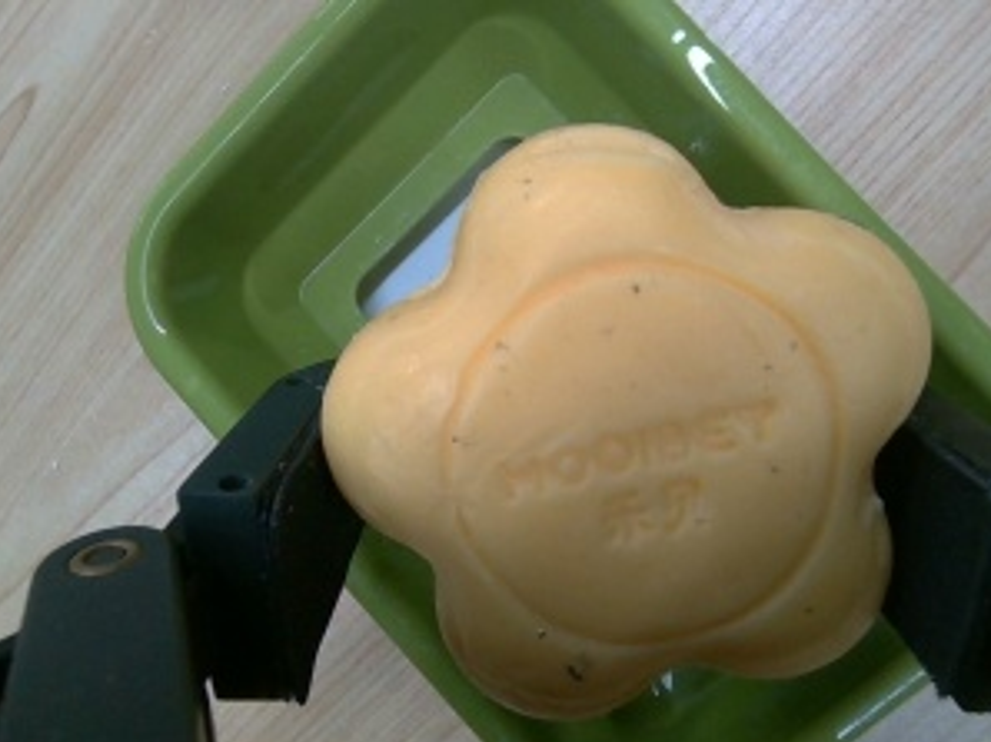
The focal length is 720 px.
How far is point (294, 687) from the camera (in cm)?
6.9
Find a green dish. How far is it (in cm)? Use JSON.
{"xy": [407, 84], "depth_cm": 11.9}
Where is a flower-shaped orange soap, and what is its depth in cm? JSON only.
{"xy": [613, 410], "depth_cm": 5.8}
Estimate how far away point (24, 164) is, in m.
0.153
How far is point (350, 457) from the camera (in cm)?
6.5
